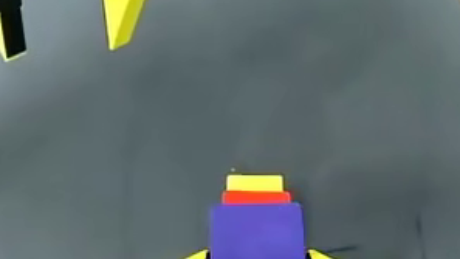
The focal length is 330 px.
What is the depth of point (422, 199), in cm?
26.4
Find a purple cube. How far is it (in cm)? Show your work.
Location: (254, 239)
Opposite edges: (209, 251), (304, 248)
Span in the image = √((304 - 209)² + (251 - 248)²) = 95 px
Physical span ≈ 2.9 cm
Depth = focal length · physical span / span in the image = 330 · 2.9 / 95 = 10.1 cm
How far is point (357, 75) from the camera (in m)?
0.319
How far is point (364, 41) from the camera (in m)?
0.340
